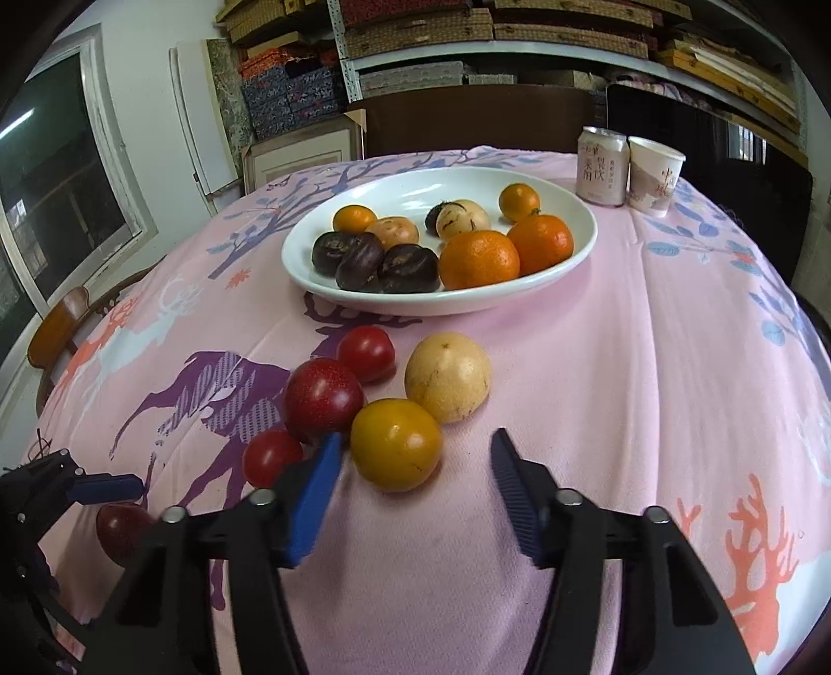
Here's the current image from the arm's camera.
A puck slides from the white plate at pixel (585, 244) horizontally toward the left border of the image. Will it go over the image's central vertical line?
[A] no
[B] yes
[B] yes
Suppose a robot must pull the white plate at pixel (585, 244), not push it, so it lines up with the image centre. Which side of the white plate at pixel (585, 244) should the gripper hold, right or left?
[A] left
[B] right
[A] left
